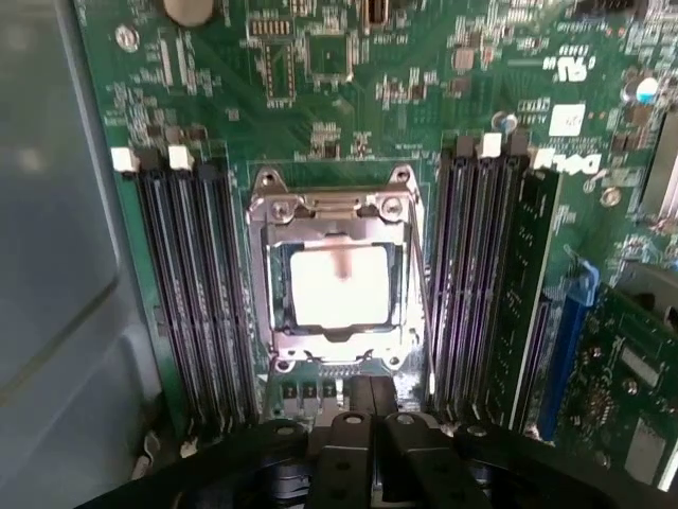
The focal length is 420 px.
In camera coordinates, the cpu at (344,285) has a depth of 18.6 centimeters.
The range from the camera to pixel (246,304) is 19.7 centimeters.
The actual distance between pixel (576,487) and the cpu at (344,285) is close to 12.0 centimeters.
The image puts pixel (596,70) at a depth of 16.2 centimeters.
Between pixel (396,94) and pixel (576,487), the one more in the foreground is pixel (576,487).
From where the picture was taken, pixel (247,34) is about 15.2 centimeters away.
